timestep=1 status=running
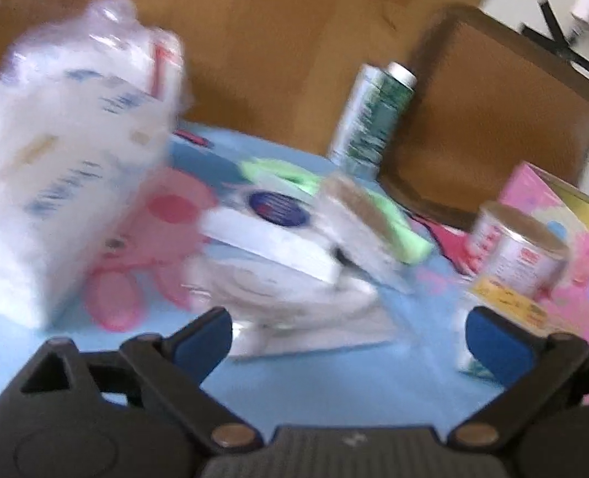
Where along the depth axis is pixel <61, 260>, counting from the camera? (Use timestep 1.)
139 mm
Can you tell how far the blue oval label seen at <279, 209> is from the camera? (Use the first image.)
247 mm
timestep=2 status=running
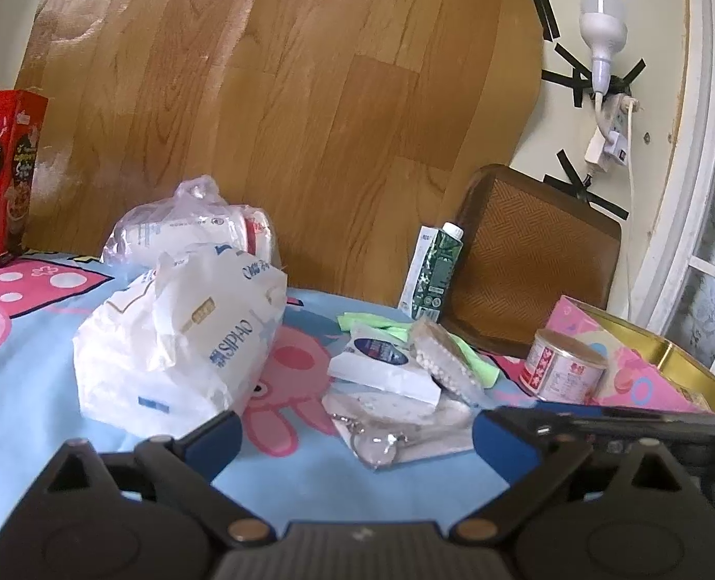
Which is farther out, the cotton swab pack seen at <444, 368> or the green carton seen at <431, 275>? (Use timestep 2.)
The green carton
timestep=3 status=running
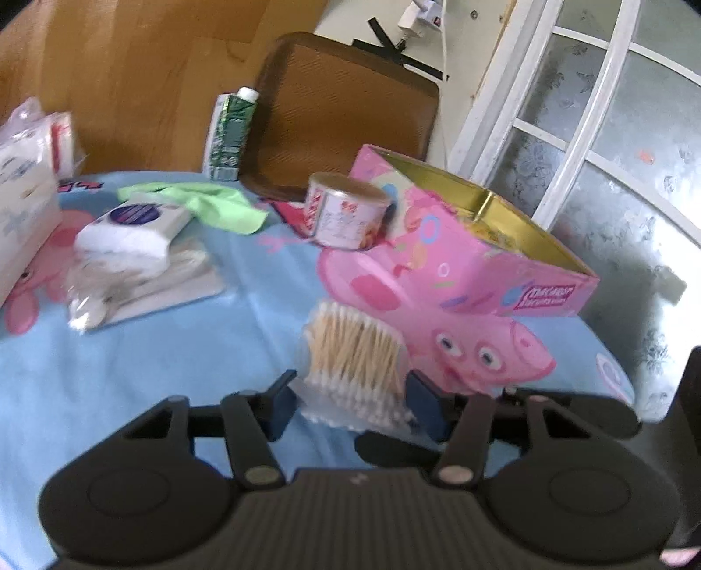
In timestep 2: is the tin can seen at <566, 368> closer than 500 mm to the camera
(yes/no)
Yes
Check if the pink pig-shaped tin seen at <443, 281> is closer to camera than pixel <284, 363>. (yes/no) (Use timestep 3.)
No
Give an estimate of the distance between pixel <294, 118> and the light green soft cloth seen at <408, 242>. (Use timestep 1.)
228 mm
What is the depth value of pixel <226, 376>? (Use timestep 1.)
158 mm
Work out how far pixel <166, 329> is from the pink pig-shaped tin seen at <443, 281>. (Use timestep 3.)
211 mm
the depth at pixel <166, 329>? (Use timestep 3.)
154 mm
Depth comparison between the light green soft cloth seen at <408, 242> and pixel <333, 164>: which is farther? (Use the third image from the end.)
Pixel <333, 164>
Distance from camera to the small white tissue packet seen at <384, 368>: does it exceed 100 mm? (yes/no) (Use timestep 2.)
Yes
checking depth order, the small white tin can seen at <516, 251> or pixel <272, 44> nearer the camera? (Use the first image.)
The small white tin can seen at <516, 251>
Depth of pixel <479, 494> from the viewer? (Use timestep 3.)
56 mm
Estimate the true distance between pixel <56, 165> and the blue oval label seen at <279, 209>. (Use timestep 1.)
136 mm
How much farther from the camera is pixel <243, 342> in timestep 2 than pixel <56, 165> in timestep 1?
34 mm
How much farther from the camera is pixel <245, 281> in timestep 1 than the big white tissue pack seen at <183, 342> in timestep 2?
47 mm
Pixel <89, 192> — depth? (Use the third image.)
232 mm
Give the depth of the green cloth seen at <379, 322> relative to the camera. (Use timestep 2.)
348 mm
